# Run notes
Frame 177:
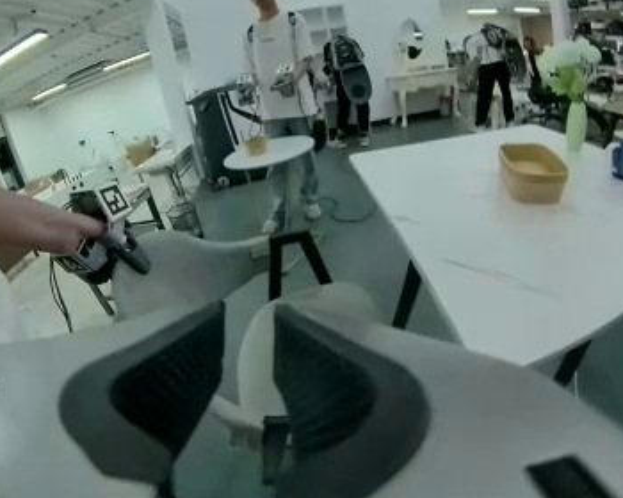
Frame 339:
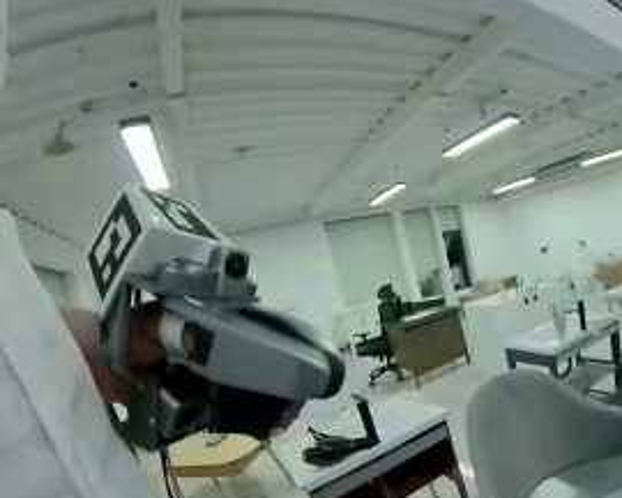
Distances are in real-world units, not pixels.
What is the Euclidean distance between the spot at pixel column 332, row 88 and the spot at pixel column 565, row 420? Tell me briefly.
Around 2.98 meters.
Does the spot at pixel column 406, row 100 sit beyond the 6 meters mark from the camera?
No
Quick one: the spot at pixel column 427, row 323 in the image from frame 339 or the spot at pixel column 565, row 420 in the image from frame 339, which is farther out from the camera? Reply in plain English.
The spot at pixel column 427, row 323 in the image from frame 339, I'd say.
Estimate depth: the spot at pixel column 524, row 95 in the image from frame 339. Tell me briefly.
About 3.15 meters.
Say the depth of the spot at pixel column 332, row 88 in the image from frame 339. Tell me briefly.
About 2.98 meters.
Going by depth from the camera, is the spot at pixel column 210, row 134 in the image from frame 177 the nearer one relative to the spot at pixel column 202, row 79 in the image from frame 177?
Yes
